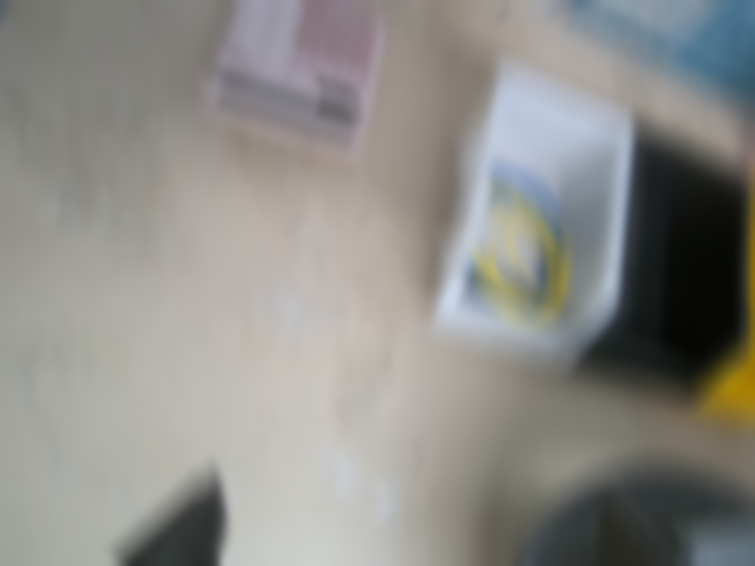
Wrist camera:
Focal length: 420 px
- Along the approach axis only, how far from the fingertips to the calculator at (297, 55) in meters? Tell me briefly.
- 0.310 m along the approach axis.
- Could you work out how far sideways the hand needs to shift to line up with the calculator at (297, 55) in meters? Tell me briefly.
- 0.083 m left, more or less.
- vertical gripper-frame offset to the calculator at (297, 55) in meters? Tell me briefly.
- 0.086 m up relative to the gripper axis.
